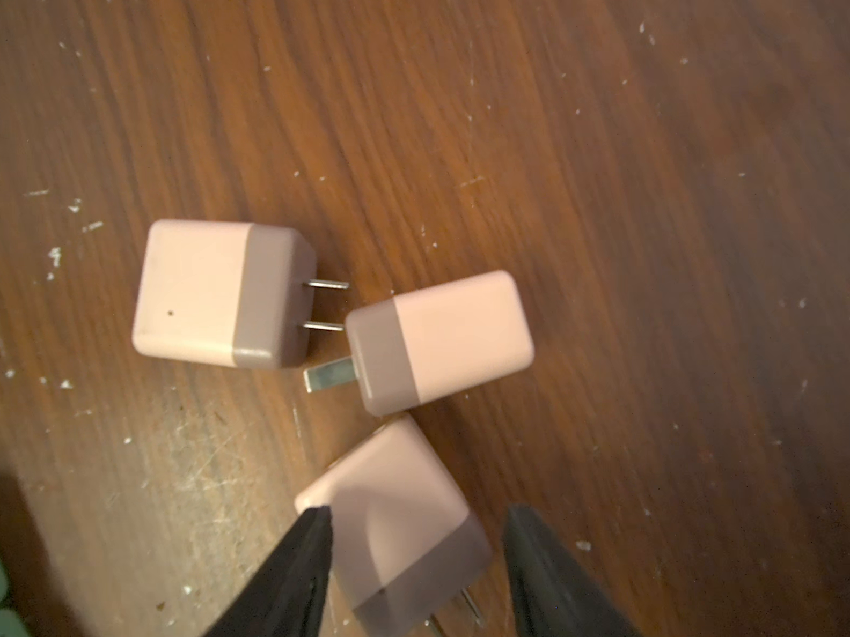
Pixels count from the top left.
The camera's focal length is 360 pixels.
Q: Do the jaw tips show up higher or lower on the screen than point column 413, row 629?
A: higher
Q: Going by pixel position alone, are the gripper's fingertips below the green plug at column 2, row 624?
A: no
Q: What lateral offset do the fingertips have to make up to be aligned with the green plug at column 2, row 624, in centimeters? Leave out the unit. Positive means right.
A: -12.9
